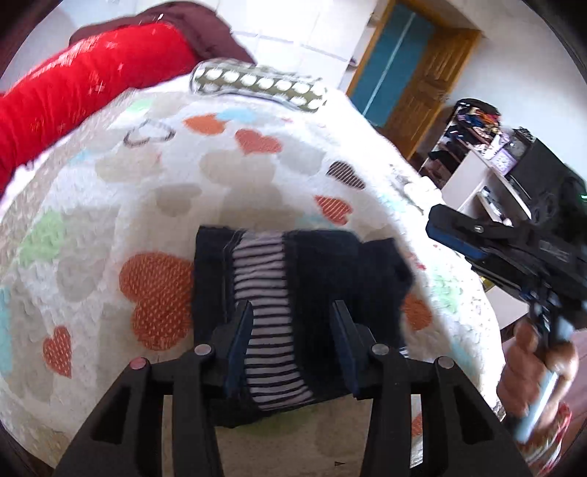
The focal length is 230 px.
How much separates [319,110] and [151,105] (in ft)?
1.532

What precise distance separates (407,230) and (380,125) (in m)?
3.157

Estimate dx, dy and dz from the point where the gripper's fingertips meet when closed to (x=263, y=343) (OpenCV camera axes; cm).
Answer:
(-1.8, 2.7, 0.5)

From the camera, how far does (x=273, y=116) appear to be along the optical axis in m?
0.461

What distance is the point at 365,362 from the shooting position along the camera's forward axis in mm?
70

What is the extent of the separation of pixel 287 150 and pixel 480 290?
0.457m

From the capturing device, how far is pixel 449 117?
5.094 ft

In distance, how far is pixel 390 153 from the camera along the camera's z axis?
536 mm

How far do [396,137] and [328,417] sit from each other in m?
3.007

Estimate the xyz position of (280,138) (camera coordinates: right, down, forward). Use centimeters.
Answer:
(-2.2, -20.7, 39.7)

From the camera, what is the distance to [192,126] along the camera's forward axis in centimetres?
35.7

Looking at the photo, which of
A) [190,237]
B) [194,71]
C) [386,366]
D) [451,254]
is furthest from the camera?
[194,71]

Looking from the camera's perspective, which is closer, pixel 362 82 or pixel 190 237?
pixel 190 237

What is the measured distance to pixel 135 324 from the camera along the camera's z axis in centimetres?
14.4

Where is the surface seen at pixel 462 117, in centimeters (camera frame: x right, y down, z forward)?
(153.4, -116.9, 134.4)

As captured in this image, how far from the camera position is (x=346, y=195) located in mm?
341

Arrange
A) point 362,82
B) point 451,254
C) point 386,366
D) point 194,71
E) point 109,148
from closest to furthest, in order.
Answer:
point 386,366
point 109,148
point 451,254
point 194,71
point 362,82

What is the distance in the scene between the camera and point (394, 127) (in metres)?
2.432

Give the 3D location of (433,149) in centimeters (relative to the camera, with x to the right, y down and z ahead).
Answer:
(141.6, -97.4, 179.1)

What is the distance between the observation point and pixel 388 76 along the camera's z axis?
6.942 ft

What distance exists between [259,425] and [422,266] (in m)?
0.290

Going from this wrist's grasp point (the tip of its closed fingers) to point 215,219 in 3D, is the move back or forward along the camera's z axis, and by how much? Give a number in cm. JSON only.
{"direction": "forward", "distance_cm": 10.4}

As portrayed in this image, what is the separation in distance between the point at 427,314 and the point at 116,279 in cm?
34.8

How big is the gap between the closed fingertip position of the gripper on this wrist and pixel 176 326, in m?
0.101

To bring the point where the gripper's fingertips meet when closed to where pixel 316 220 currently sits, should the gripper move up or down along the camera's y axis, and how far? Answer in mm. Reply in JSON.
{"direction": "up", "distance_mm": 68}

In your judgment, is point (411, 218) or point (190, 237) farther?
point (411, 218)

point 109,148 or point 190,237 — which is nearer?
point 190,237
